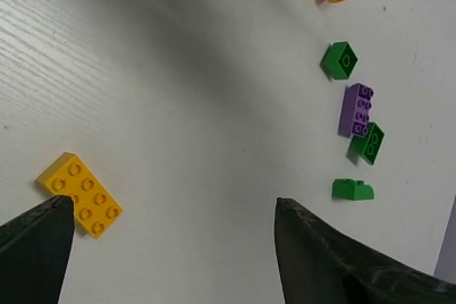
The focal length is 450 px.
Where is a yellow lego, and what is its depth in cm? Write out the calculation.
Position in the image: (68, 176)
Edges: (53, 164), (111, 223)
Span in the image = √((111 − 53)² + (223 − 164)²) = 83 px
Physical span ≈ 6.6 cm
Distance = focal length × physical span / span in the image = 450 × 6.6 / 83 = 35.8 cm
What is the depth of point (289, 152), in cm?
50.7
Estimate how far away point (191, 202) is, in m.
0.426
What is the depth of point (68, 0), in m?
0.331
